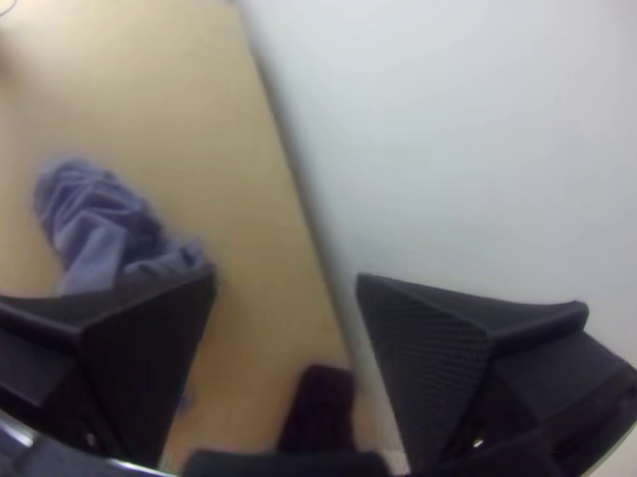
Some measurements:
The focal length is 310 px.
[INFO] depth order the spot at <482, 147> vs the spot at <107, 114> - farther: The spot at <482, 147>.
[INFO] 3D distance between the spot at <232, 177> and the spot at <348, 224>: 14.5 in.
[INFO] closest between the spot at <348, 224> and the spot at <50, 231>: The spot at <50, 231>.
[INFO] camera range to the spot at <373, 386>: 32.8 in.
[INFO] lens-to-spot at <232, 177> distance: 21.1 in.
